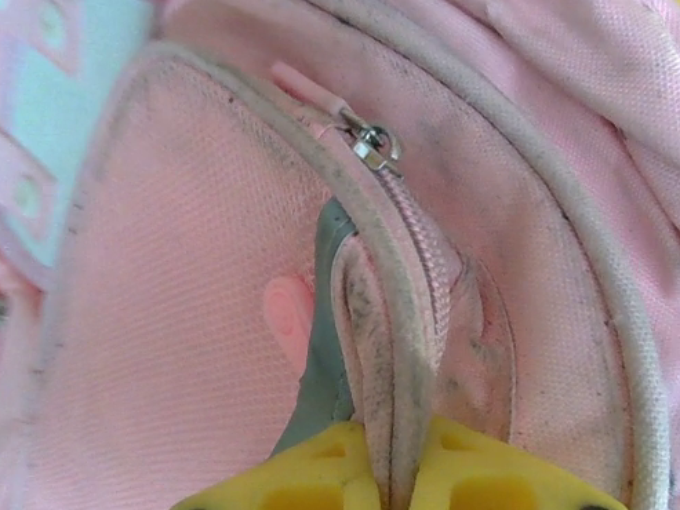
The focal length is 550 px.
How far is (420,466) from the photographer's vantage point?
7.4cm

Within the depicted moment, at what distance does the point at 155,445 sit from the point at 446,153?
0.119 metres

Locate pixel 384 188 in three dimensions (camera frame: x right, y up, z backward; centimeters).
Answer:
(0.7, 1.1, -9.1)

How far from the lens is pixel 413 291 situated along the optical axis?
8.2cm

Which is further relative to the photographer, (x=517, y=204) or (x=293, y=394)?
(x=293, y=394)

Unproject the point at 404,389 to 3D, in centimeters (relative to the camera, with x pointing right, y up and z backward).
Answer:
(0.9, -1.9, -7.8)

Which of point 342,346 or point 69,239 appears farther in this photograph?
point 69,239

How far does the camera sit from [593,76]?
0.104 m

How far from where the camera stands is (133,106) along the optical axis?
147 mm

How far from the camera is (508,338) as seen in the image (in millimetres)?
104

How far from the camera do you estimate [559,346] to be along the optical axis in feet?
0.317

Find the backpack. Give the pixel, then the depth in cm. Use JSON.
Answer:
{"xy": [208, 331], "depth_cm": 14.2}

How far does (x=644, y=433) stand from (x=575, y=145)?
5.8 cm

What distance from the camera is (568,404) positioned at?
0.312 feet

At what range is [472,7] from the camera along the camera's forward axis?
0.373 feet

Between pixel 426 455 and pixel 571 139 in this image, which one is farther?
pixel 571 139

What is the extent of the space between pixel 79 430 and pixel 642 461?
0.170 meters
